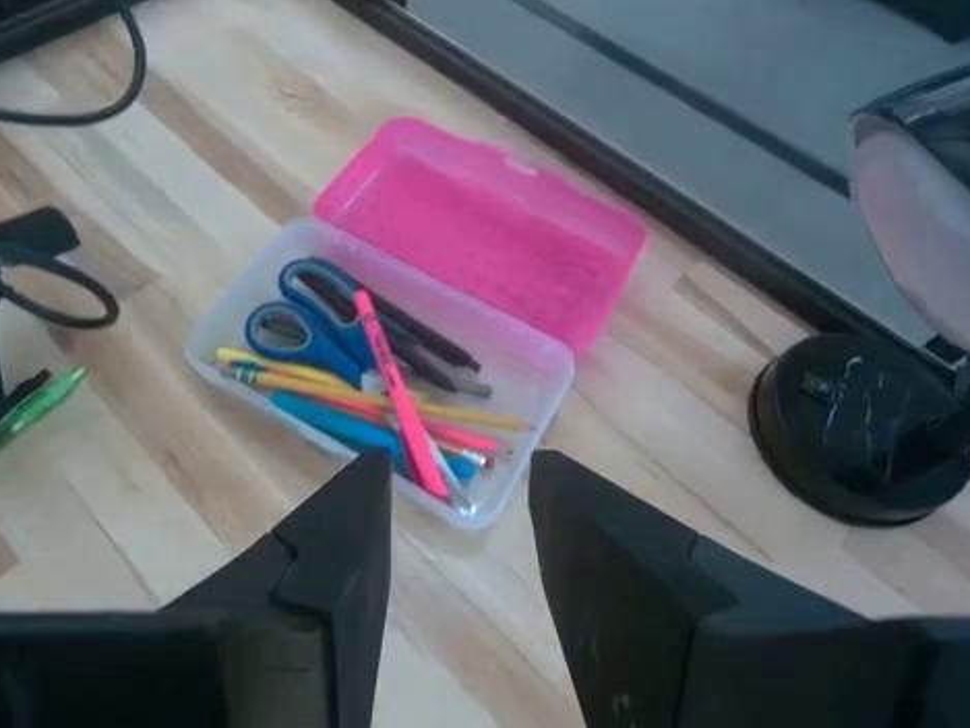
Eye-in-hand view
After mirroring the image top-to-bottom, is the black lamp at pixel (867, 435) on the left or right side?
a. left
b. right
b. right
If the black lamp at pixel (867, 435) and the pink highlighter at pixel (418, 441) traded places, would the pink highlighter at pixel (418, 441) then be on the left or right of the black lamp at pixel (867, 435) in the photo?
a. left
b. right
b. right
